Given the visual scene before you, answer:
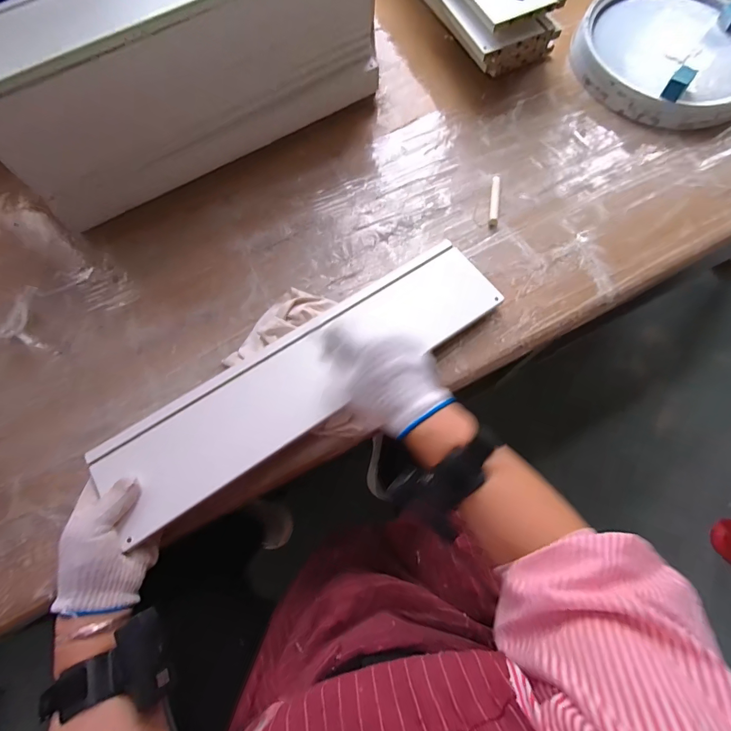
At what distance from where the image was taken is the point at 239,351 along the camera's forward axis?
0.493 metres

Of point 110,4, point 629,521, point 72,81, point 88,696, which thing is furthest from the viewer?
point 629,521

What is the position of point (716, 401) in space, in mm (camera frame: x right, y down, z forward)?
(1238, 126, 1340)

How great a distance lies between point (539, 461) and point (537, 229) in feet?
3.156

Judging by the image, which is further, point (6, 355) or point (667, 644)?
point (6, 355)

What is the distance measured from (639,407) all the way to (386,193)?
1154 millimetres

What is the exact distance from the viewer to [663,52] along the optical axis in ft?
2.248

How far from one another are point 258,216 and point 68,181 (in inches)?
9.70

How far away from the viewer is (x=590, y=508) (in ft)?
3.948

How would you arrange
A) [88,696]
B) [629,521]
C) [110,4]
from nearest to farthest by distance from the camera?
[88,696], [110,4], [629,521]

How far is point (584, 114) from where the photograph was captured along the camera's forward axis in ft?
2.005

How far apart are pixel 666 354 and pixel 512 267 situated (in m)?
1.251

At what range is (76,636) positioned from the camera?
1.107 ft

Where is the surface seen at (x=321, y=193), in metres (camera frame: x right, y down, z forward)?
(-0.067, -0.262, 0.578)

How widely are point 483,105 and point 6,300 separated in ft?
2.536

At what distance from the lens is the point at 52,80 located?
411 millimetres

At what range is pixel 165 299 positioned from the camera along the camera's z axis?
0.539 m

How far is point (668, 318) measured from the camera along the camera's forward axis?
1311 mm

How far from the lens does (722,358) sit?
1.369m

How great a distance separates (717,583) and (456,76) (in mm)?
1482

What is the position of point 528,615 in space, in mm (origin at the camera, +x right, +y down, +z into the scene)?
(118, 181, 275)

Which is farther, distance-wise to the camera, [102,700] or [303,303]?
[303,303]

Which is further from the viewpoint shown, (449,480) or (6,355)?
(6,355)
